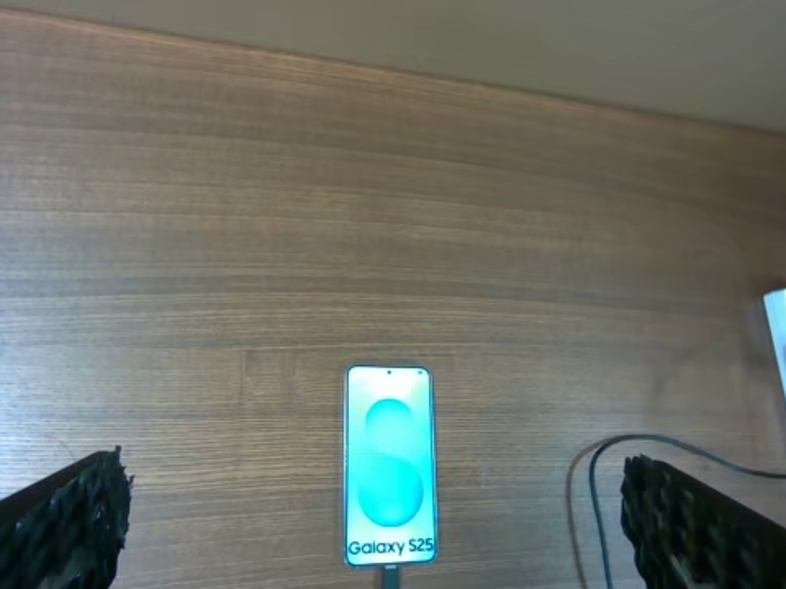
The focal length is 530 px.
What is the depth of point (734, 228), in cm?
58.5
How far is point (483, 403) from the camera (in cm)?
44.8
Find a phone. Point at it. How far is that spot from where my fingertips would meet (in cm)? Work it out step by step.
Where the fingertips would meet: pixel (380, 483), depth ≈ 9.5 cm
Phone: pixel (390, 414), depth ≈ 41.7 cm
Ahead = object depth - fingertip depth = 41.7 - 9.5 = 32.2 cm
Right of the fingertips ≈ 0.5 cm
Down from the fingertips ≈ 6.0 cm
Total distance = sqrt(ahead^2 + right^2 + down^2) = sqrt(32.2^2 + 0.5^2 + 6.0^2) = 32.8 cm
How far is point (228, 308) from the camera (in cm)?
41.7
